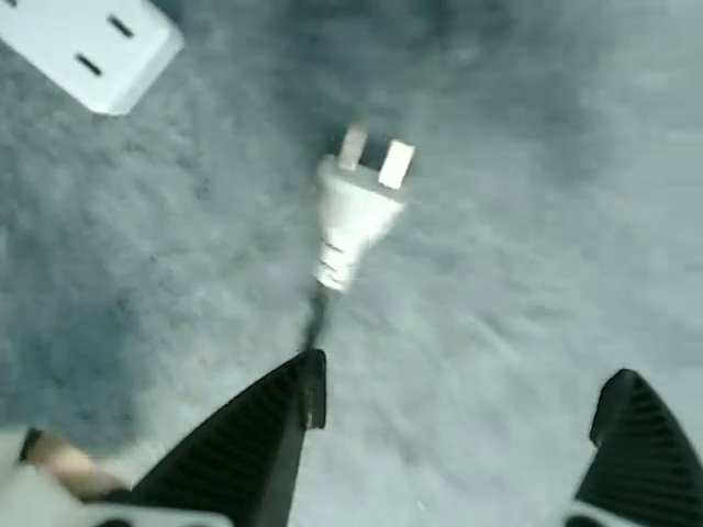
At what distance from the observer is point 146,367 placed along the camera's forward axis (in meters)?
0.170

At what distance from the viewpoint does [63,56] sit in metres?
0.117

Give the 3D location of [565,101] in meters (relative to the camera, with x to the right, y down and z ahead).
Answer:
(0.060, -0.049, 0.149)

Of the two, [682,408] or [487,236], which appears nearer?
[487,236]

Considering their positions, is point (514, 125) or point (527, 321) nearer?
point (514, 125)

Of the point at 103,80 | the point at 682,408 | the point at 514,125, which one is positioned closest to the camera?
the point at 103,80

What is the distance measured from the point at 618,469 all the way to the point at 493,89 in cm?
10.6

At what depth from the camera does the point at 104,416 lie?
17.6 cm

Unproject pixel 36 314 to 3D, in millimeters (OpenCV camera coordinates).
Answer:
(-106, 16, 160)

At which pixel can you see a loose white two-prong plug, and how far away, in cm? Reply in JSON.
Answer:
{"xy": [357, 210], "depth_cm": 15.1}

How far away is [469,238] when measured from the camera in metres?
0.161

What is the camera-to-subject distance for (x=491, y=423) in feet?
0.619

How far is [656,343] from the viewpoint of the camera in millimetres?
182

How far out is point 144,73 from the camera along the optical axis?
131 millimetres

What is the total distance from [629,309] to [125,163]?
0.566ft

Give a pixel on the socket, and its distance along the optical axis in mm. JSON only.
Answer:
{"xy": [93, 45], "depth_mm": 118}

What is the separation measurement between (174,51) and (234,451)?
105 millimetres

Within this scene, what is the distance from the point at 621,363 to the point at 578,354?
0.018 m

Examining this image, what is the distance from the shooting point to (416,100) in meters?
0.145
